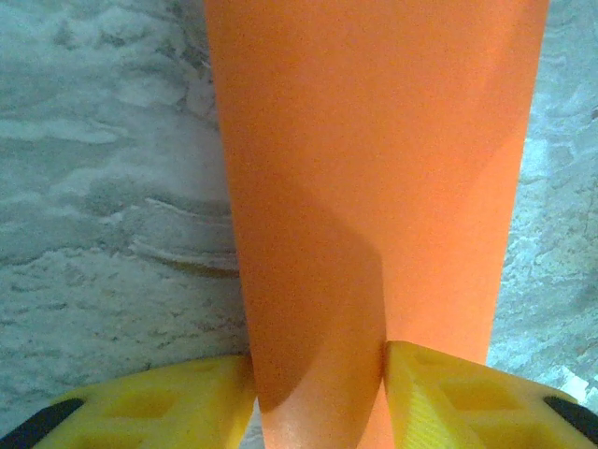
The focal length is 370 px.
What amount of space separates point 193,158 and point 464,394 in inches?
2.71

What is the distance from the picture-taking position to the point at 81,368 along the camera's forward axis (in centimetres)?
7.2

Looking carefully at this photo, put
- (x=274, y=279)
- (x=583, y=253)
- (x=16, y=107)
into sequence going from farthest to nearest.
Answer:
(x=583, y=253)
(x=274, y=279)
(x=16, y=107)

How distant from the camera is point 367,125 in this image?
7.5cm

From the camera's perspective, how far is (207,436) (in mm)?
71

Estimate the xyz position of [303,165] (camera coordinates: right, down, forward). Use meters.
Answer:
(0.000, -0.011, 0.070)

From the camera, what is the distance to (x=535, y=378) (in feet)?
0.523

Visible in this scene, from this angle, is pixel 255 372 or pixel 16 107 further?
pixel 255 372

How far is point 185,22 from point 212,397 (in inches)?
2.66

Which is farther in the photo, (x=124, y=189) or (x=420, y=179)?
(x=420, y=179)

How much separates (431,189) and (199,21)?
62 millimetres

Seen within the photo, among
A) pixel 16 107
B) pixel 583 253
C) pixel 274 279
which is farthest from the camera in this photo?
pixel 583 253

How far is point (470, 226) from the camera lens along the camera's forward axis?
103 mm

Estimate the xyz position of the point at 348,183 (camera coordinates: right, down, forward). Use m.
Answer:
(0.009, -0.009, 0.077)

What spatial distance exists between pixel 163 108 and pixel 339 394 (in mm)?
75

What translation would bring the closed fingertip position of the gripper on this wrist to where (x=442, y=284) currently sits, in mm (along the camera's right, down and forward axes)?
(38, -18, 11)

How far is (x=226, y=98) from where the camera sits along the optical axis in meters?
0.063

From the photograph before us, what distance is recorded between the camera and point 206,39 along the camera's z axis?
0.203ft

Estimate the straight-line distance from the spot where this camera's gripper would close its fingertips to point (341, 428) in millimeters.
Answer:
20

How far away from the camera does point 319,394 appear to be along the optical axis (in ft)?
0.284

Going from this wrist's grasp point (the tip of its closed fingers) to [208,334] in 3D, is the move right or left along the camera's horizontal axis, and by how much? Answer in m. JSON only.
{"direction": "left", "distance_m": 0.023}

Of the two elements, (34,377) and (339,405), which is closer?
(34,377)

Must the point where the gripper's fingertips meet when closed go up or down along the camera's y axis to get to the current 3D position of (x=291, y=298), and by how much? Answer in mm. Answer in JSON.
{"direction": "up", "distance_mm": 20}

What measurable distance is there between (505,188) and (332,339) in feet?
0.221

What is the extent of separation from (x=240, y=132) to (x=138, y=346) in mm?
49

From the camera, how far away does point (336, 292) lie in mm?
82

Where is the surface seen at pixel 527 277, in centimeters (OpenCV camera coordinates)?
(8.0, 1.9, 12.9)
